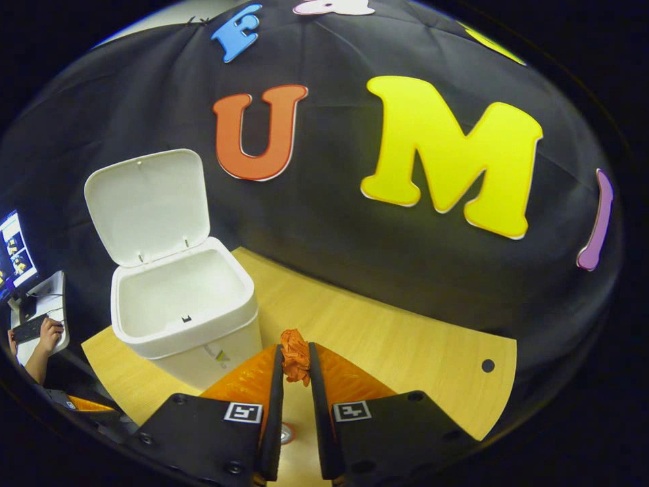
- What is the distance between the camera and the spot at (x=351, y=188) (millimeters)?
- approximately 442 mm
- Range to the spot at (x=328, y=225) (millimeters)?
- approximately 515 mm
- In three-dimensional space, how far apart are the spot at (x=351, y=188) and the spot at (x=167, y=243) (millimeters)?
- approximately 373 mm
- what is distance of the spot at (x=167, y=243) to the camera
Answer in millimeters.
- approximately 285 mm
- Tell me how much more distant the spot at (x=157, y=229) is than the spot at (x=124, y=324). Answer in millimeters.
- approximately 108 mm
